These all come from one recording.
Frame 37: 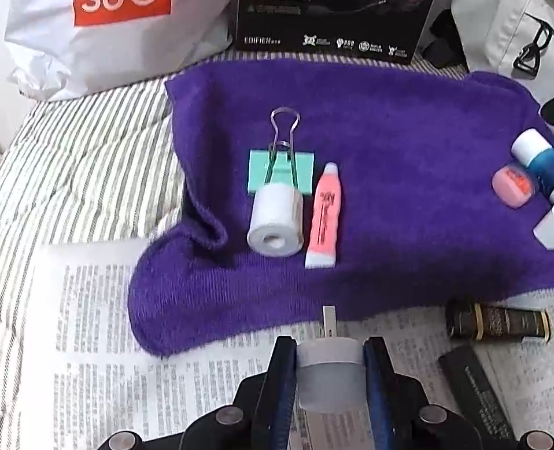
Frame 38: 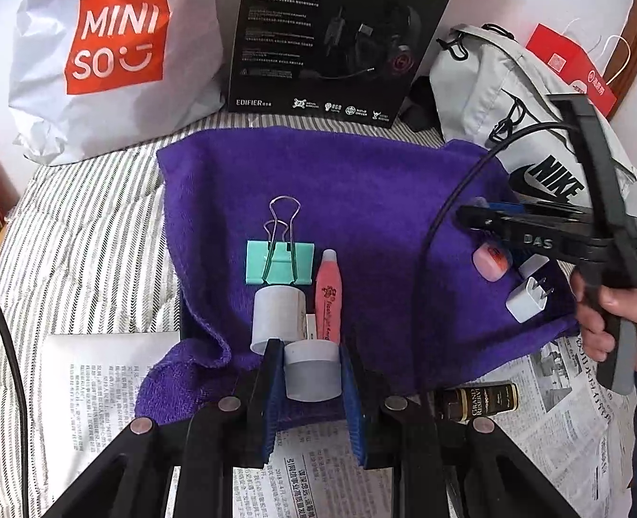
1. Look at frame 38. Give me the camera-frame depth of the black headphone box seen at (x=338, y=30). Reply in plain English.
Along the camera's viewing axis, the black headphone box seen at (x=338, y=30) is 230 millimetres out.
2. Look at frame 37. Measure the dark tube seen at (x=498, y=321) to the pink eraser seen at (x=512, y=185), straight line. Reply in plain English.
Between the dark tube seen at (x=498, y=321) and the pink eraser seen at (x=512, y=185), the distance is 119 millimetres.
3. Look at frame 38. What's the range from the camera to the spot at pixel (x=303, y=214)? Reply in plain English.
The range from the camera to the spot at pixel (x=303, y=214) is 220 millimetres.
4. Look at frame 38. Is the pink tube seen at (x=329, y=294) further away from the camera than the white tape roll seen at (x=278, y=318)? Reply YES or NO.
YES.
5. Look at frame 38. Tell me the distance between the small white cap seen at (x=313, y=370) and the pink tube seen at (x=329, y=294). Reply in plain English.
The distance separating the small white cap seen at (x=313, y=370) and the pink tube seen at (x=329, y=294) is roughly 70 millimetres.
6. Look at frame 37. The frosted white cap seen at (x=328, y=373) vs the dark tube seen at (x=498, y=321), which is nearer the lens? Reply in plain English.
The frosted white cap seen at (x=328, y=373) and the dark tube seen at (x=498, y=321) differ in depth, and the closer of them is the frosted white cap.
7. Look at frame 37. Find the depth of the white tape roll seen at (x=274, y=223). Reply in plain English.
The camera sees the white tape roll seen at (x=274, y=223) at a depth of 182 millimetres.
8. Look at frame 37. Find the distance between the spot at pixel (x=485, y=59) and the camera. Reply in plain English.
The estimated depth of the spot at pixel (x=485, y=59) from the camera is 330 millimetres.
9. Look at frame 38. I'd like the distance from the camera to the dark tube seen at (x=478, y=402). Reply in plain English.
The range from the camera to the dark tube seen at (x=478, y=402) is 157 millimetres.
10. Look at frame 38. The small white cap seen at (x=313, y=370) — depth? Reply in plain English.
The range from the camera to the small white cap seen at (x=313, y=370) is 106 millimetres.
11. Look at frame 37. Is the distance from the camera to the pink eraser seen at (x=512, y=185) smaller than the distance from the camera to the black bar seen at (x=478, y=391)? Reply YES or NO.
NO.
